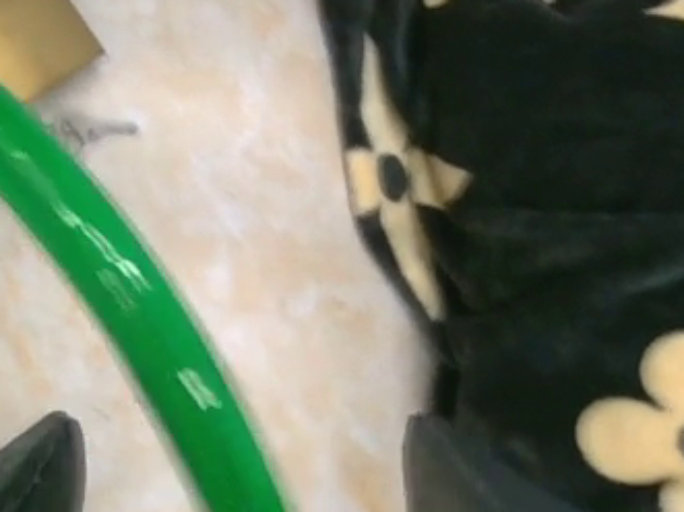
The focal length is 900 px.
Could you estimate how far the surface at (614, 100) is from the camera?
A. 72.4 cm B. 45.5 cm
B
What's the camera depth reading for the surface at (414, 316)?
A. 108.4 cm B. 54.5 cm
B
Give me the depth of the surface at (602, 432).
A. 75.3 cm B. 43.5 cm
B
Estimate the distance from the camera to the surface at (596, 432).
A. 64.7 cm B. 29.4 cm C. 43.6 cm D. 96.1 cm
C
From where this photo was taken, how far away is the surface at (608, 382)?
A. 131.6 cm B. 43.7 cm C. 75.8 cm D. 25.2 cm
B
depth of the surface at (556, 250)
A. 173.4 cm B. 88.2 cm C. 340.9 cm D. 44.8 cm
D
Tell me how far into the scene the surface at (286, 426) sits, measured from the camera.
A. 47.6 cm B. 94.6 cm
A
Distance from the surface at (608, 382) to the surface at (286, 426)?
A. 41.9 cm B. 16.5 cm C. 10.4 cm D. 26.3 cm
B
